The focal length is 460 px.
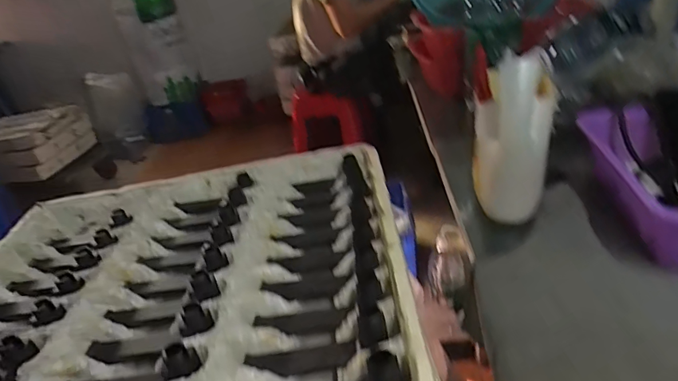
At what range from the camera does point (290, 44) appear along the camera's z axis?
6.977 ft

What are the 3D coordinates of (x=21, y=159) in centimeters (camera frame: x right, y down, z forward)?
(-149.2, -14.4, 214.1)

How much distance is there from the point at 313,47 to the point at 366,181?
125.2cm

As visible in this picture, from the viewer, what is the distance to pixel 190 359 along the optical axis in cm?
38.9

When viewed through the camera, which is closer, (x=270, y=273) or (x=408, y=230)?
(x=270, y=273)

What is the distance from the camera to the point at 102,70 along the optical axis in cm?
252.1

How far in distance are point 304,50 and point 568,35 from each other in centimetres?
115.3

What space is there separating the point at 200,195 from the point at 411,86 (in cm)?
61.2

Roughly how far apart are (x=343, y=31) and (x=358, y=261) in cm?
134.9

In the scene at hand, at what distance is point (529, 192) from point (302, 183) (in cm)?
32.1

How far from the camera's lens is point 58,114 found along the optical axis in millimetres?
2377

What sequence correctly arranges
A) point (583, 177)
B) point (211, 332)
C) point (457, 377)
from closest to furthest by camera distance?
point (211, 332)
point (583, 177)
point (457, 377)

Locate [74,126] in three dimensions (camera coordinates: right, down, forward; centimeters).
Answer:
(-134.6, -32.8, 232.2)

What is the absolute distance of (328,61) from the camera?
175.2 cm

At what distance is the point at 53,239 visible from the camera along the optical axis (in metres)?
0.655

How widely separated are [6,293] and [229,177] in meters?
0.313

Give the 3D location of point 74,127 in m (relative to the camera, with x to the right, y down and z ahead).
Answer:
(-1.351, -0.320, 2.324)

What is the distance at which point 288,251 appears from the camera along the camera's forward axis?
53.8cm

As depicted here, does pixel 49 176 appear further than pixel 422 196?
Yes

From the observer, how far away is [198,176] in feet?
2.297

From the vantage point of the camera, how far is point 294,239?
22.10 inches

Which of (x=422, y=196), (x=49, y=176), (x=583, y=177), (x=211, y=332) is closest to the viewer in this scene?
(x=211, y=332)

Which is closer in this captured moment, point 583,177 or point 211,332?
point 211,332
